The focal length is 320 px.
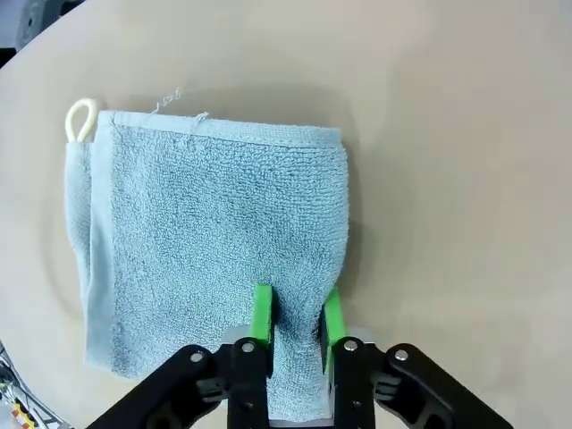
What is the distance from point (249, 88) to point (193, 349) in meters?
0.116

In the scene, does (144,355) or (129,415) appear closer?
(129,415)

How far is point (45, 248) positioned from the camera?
0.830 feet

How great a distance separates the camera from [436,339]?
149 millimetres

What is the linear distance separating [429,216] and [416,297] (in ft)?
0.134

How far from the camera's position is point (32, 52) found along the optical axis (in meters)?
0.192

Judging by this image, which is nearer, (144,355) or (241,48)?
(241,48)

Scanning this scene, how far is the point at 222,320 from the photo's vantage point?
0.558ft

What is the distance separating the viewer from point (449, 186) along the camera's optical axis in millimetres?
127

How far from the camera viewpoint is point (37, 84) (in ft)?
0.650

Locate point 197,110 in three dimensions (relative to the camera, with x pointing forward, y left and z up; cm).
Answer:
(15.6, 4.7, 5.8)

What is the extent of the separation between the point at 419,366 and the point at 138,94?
0.193m

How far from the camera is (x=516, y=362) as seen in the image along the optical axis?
5.37 inches

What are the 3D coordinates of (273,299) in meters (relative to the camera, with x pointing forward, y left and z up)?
(0.151, 0.007, -0.037)

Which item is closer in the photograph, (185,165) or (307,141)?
(307,141)

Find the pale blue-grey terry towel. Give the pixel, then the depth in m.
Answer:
[206,223], 0.157 m

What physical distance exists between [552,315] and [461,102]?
0.119 meters

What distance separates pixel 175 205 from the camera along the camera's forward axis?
16.0 centimetres
